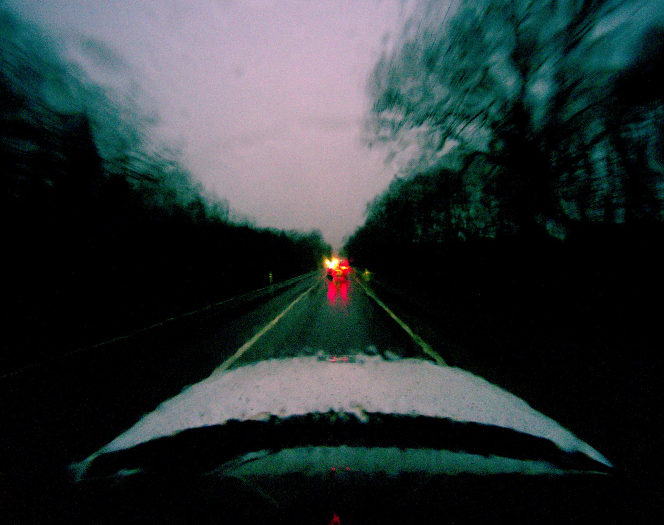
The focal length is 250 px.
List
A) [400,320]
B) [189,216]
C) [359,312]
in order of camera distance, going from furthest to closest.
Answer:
[189,216], [359,312], [400,320]

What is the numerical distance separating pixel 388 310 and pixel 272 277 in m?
15.2

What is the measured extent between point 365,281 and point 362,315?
548 inches

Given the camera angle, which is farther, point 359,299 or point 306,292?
point 306,292

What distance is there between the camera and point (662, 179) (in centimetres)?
1050

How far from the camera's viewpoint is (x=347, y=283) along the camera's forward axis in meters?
22.9

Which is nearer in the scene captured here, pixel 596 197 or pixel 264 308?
pixel 264 308

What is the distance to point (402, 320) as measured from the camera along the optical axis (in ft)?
22.1

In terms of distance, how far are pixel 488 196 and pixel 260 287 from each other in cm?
1696

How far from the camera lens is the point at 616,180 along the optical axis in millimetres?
11141

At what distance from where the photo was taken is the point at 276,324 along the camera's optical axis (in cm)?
657

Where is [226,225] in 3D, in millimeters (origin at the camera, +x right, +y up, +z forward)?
(-12785, 4078, 28906)

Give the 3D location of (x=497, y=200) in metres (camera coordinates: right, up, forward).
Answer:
(10.91, 4.09, 16.86)

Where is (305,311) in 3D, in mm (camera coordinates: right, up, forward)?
(-993, -1588, 7956)

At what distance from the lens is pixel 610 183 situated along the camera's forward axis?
11.0m

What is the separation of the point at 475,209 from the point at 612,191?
733 cm

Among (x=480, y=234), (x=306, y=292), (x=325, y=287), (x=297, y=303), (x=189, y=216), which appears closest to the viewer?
(x=297, y=303)

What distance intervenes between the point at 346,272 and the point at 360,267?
207 centimetres

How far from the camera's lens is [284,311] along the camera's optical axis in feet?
26.1

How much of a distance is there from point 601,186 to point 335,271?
57.0ft

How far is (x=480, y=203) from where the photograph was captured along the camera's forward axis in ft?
52.3

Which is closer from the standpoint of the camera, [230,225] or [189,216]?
[189,216]

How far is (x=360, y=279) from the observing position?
831 inches
